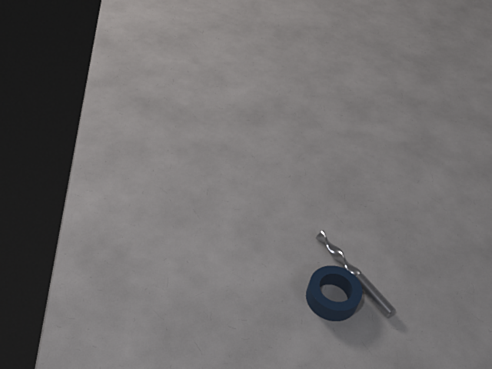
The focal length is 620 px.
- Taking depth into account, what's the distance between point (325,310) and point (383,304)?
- about 5.9 cm
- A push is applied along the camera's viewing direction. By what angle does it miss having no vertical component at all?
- about 46°
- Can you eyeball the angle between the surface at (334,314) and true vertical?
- about 0°
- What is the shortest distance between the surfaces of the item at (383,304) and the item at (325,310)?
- about 0.5 cm
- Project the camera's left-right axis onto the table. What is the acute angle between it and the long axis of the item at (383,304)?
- about 55°
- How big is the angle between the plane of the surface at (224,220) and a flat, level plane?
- about 0°
